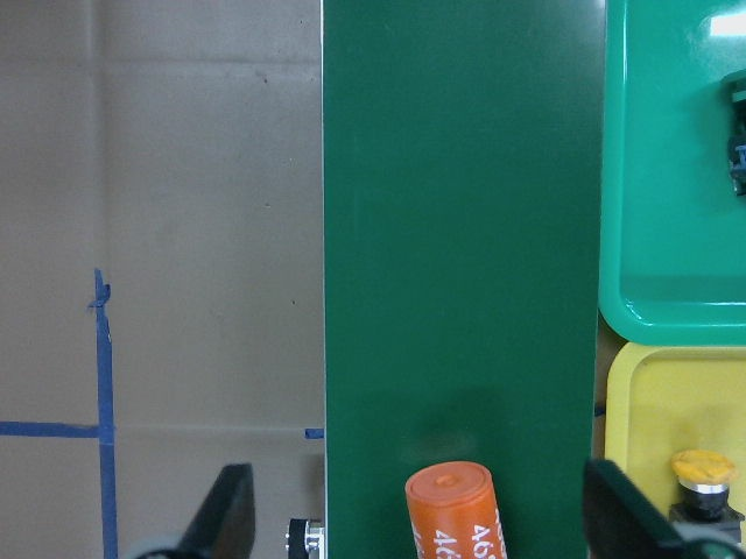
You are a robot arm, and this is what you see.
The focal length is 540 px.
Gust hitting the yellow tray @ 653,397 on its centre-facing side: would it move right or left in the photo?
right

Would you be wrong to say the yellow tray @ 653,397 is in neither the centre nor the right of the picture?
yes

